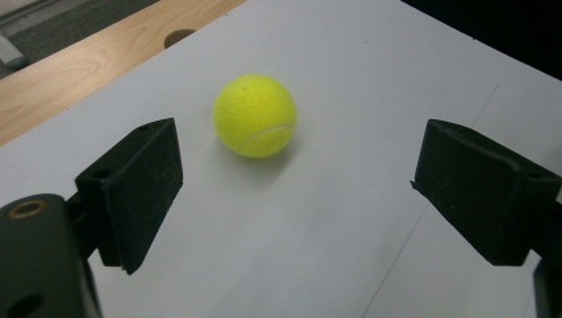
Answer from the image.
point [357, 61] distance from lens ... 32.8 cm.
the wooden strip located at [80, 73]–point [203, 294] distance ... 27.3 cm.
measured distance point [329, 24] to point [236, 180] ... 24.1 cm.
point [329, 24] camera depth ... 35.7 cm.
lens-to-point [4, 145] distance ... 23.4 cm.
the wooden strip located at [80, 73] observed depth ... 30.9 cm.
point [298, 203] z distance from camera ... 23.4 cm.
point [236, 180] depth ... 23.9 cm.
